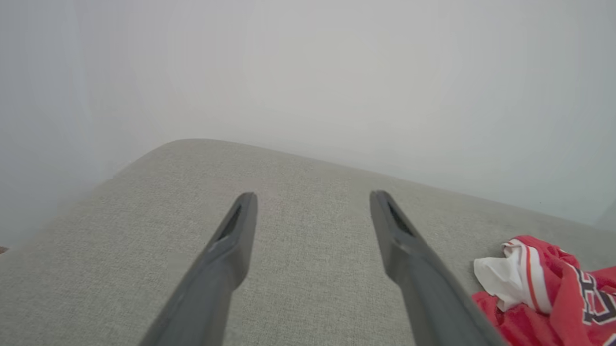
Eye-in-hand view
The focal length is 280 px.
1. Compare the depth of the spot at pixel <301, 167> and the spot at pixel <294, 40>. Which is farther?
The spot at pixel <294, 40>.
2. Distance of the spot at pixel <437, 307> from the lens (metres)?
Roughly 0.062 meters.
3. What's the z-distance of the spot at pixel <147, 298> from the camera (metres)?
Roughly 0.253 meters.
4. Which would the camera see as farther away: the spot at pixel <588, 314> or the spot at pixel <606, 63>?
The spot at pixel <606, 63>.
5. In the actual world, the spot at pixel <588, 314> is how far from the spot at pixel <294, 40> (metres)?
Roughly 0.559 meters.
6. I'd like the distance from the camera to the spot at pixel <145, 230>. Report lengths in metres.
Roughly 0.320 meters.
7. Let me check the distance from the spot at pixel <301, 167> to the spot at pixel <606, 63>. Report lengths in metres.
Roughly 0.668 meters.
